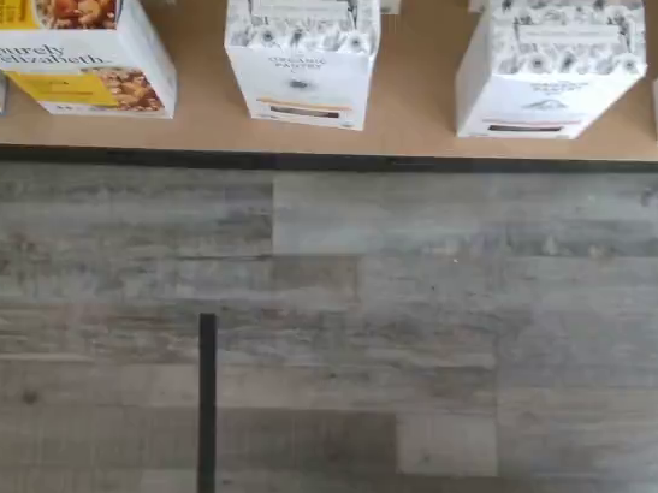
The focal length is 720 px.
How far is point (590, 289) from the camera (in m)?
0.798
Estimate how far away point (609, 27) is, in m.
0.575
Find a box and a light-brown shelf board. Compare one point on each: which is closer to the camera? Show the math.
Box: pixel (301, 37), depth ≈ 58.3 cm
Light-brown shelf board: pixel (410, 122), depth ≈ 76.0 cm
Depths: 58.3 < 76.0
Answer: box
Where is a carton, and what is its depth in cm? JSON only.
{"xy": [67, 31], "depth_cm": 57.5}
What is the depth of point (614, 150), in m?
0.750
